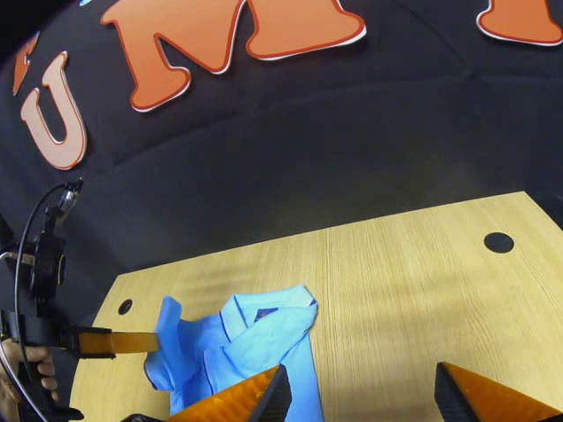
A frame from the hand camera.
What's the camera's distance to the point at [434, 410]? Answer in inches. Roughly is fine. Just the number. 8
Work out whether the point at [291, 77] or the point at [483, 191] is the more distant one. point at [483, 191]
Which is closer to where the photo was taken from, the point at [356, 213] or the point at [264, 295]? point at [264, 295]
How far into the scene is the point at [332, 258], counting from the camera? Answer in inches. Roughly is fine. Just the number. 20
Please report the distance between the lens and the point at [243, 52]. Answer in inches. Roughly is fine. Just the number. 13
